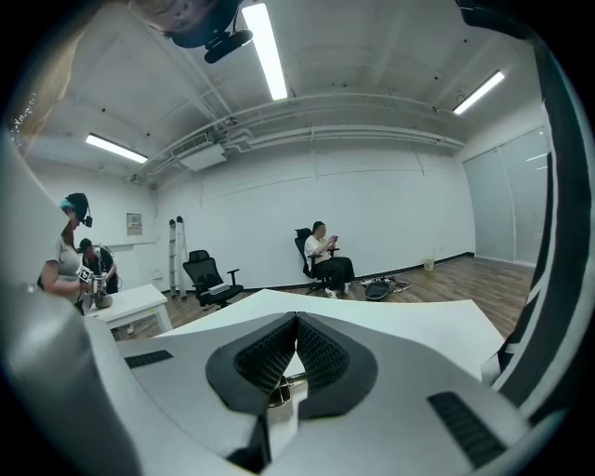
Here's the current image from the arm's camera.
Prompt: Going by depth from the camera, is pixel x=173, y=217 the nearer one relative to pixel x=212, y=131? Return a boolean.
Response: false

Prompt: From the camera, how far is pixel x=174, y=269?
Response: 2.62 m

Prompt: camera to pixel x=344, y=120 distance pls
Response: 2.26 m

Prompt: camera to pixel x=311, y=232 distance pls
Response: 2.50 m

Prompt: How far away does pixel x=354, y=203 sit from the point where this was shot?
Response: 2.53 m

Prompt: Please report the distance between the lens and pixel x=299, y=162.
Response: 2.53 m

